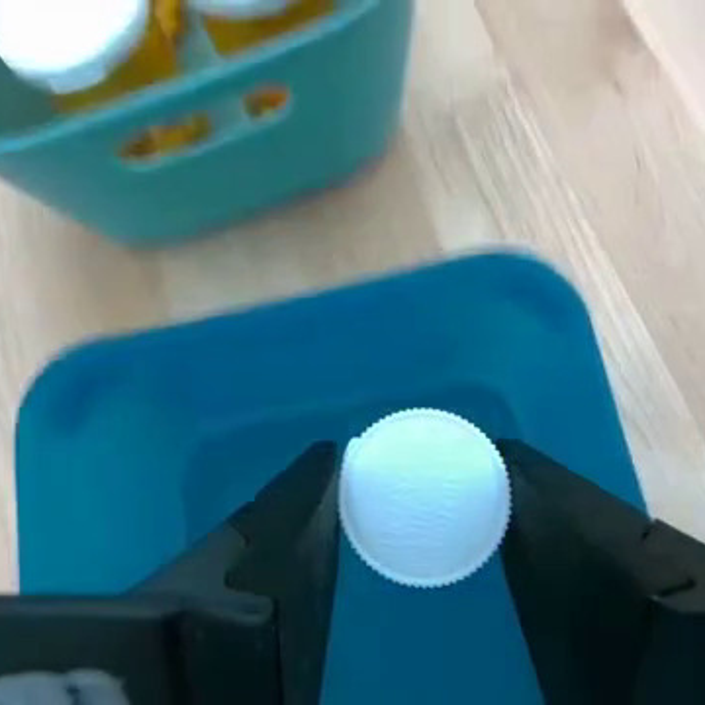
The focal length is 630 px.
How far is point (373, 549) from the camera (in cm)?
9.2
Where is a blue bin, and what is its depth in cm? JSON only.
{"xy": [173, 412], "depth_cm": 17.9}
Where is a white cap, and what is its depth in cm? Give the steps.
Location: (423, 478)
Edge pixels: (424, 410), (424, 586)
Apparent size = 586 - 410 = 176 px
Real size ~ 2.5 cm
Distance = focal length * real size / apparent size = 630 * 2.5 / 176 = 8.9 cm
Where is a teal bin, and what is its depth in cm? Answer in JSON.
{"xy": [159, 198], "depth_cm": 18.7}
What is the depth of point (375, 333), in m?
0.157
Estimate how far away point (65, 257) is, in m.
0.229
